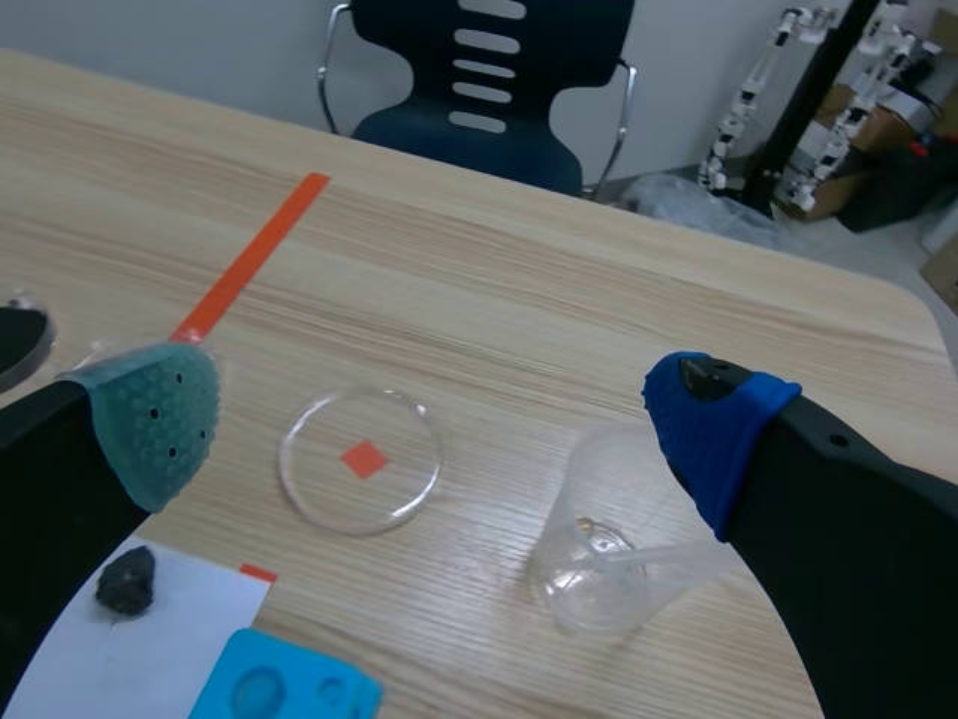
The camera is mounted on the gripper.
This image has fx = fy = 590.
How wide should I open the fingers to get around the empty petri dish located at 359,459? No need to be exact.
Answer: Something like 9 cm.
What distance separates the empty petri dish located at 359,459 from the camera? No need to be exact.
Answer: That's 34 cm.
